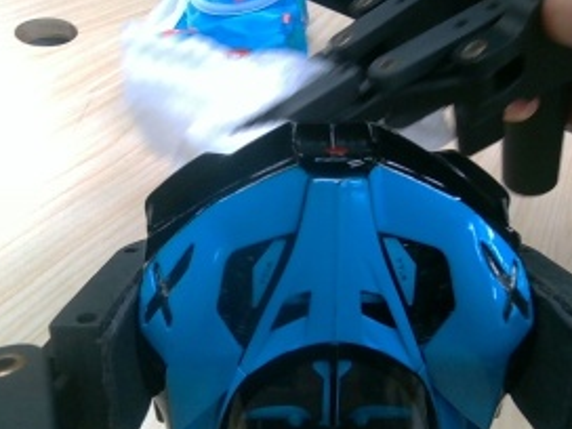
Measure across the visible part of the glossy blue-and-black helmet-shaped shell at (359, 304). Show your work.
Real size ~ 6.1 cm
Edge pixels: (139, 304), (530, 304)
Size in pixels = 530 - 139 = 391 px
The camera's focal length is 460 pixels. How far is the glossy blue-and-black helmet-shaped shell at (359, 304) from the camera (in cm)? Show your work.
Depth = focal length * real size / size in pixels = 460 * 6.1 / 391 = 7.2 cm
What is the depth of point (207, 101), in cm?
12.7
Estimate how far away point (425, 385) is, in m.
0.07
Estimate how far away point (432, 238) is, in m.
0.07
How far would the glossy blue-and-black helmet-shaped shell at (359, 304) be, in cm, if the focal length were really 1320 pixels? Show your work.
Depth = focal length * real size / size in pixels = 1320 * 6.1 / 391 = 20.6 cm
